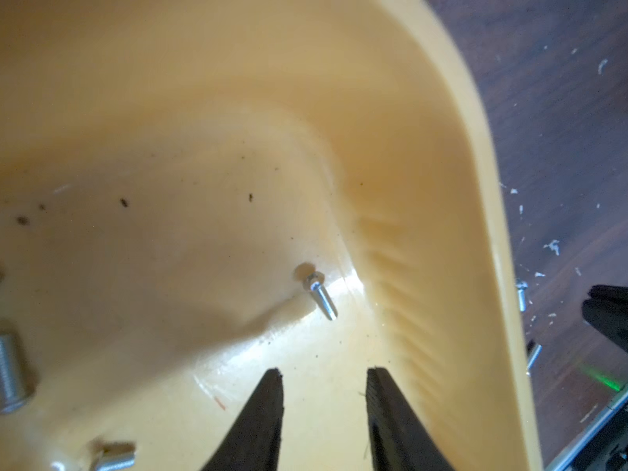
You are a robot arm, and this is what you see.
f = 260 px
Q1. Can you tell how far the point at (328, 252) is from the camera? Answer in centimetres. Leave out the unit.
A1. 11.7

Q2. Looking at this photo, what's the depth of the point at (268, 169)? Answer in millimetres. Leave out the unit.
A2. 103

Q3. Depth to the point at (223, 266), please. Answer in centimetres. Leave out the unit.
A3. 10.4

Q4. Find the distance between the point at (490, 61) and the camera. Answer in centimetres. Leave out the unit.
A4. 12.5

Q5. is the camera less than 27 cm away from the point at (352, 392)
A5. Yes

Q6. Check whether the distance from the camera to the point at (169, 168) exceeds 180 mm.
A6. No

